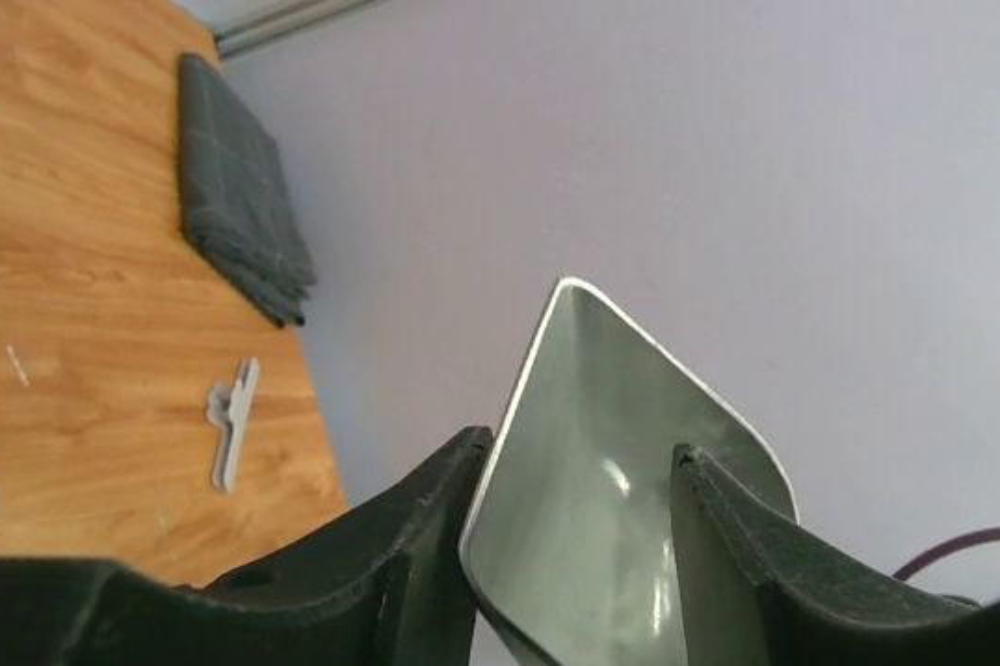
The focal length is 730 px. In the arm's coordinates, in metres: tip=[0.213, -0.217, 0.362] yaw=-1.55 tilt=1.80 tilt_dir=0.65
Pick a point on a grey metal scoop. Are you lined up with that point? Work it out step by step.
Grey metal scoop: at (564, 547)
Going straight down, the gripper lands at: (545, 465)
Error right in the image ~ 0.019 m
Error up in the image ~ 0.002 m
Image right, in the arm's axes = (cos(yaw), sin(yaw)) = (cos(-1.55), sin(-1.55)) = (0.021, -1.000)
Image up, in the arm's axes = (-sin(yaw), cos(yaw)) = (1.000, 0.021)
Move = error right * image right + error up * image up = 0.019 * (0.021, -1.000) + 0.002 * (1.000, 0.021) = (0.002, -0.019) m
Goal = tip + move = (0.213, -0.217) + (0.002, -0.019) = (0.215, -0.236) m
Distance to move = sqrt(0.002**2 + (-0.019)**2) = 0.019 m
Lined up (within 0.02 m)? 0.019 < 0.02, so yes
